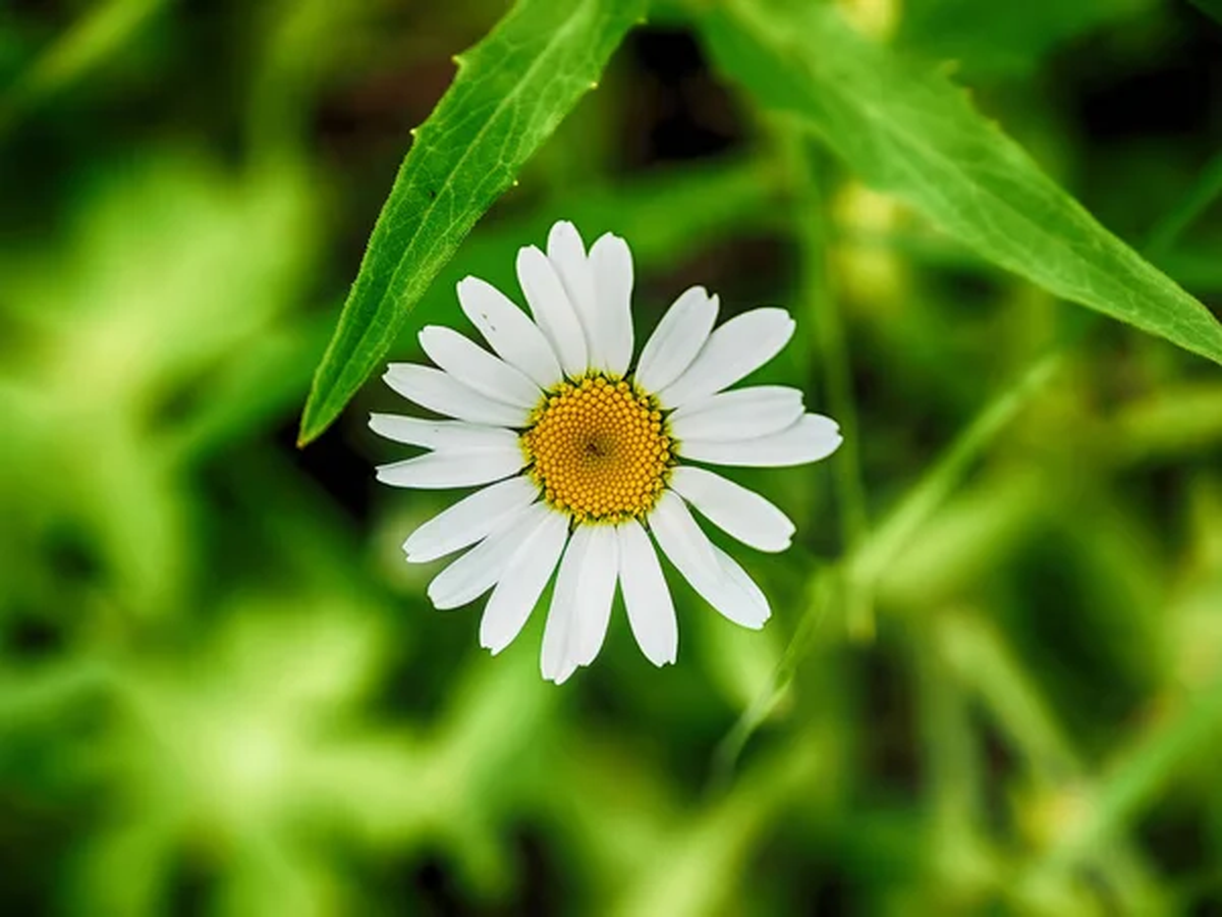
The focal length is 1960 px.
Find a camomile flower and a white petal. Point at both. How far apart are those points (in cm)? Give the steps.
Camomile flower: pixel (595, 451), depth ~ 18.5 cm
White petal: pixel (772, 447), depth ~ 17.5 cm
Offset across the image ~ 1.6 cm
Depth offset = 18.5 - 17.5 = 1.0 cm
Straight-line distance = sqrt(offset across the image**2 + depth offset**2) = sqrt(1.6**2 + 1.0**2) = 1.9 cm
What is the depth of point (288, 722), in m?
0.267
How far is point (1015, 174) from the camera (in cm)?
18.5
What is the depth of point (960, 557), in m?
0.261
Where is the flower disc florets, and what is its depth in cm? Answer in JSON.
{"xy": [599, 449], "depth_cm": 18.5}
